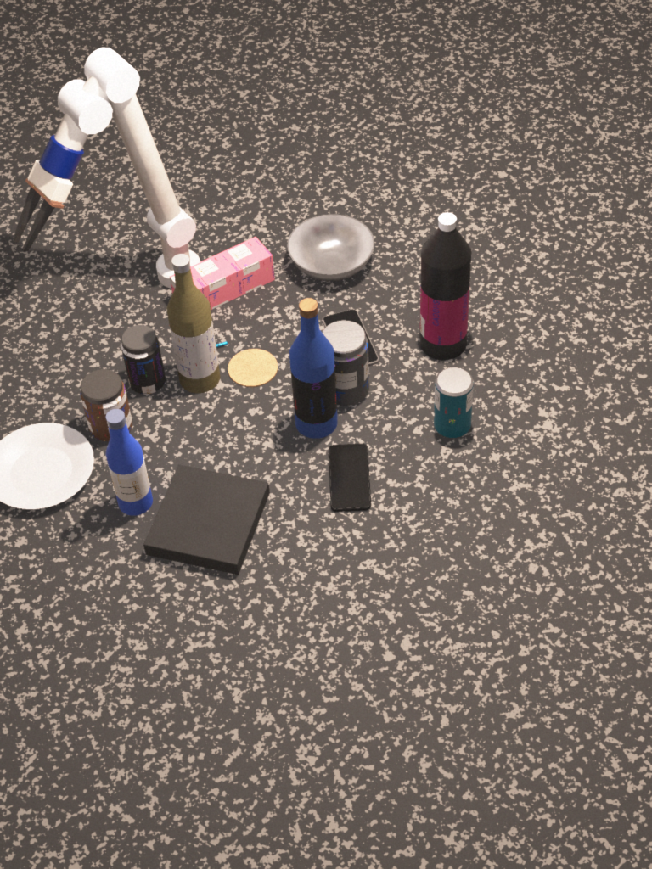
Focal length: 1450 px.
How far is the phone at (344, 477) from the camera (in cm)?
252.8
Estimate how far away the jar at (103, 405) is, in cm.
259.7
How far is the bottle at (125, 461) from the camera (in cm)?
233.6
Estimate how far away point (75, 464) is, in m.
2.55
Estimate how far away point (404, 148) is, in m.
3.07
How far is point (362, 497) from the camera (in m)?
2.48
